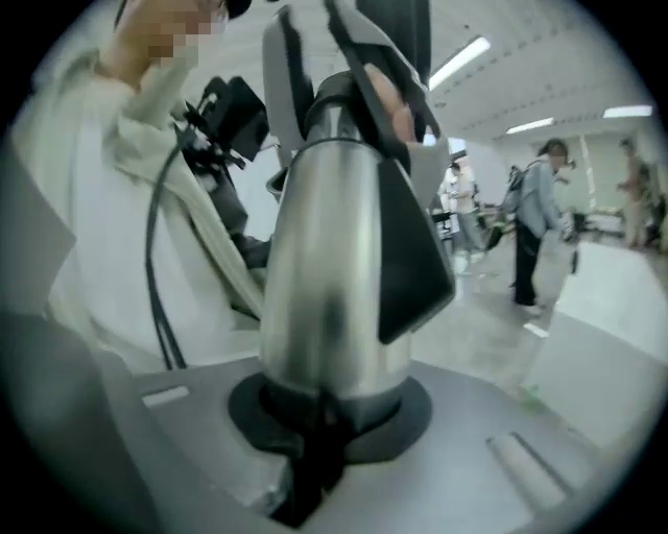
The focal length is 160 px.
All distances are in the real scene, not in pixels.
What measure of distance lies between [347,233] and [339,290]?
0.064 ft

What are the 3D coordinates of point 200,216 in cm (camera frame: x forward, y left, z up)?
(19.1, 20.6, 7.7)

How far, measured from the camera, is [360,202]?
0.055 meters

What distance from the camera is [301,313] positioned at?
0.050m

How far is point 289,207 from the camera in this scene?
60 millimetres

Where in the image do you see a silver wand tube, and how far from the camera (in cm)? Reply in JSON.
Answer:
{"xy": [334, 240], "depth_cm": 5.2}

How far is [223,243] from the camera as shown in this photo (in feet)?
0.712

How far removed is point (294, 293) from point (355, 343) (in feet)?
0.084

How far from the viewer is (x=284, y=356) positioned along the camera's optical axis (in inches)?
1.96

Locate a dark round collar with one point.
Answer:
[334, 412]

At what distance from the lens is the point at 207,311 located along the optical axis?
19.9 centimetres

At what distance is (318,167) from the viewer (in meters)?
0.059

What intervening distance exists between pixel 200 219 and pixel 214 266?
0.256 ft

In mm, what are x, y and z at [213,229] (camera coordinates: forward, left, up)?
(205, 190, 57)

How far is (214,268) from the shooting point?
0.221 meters
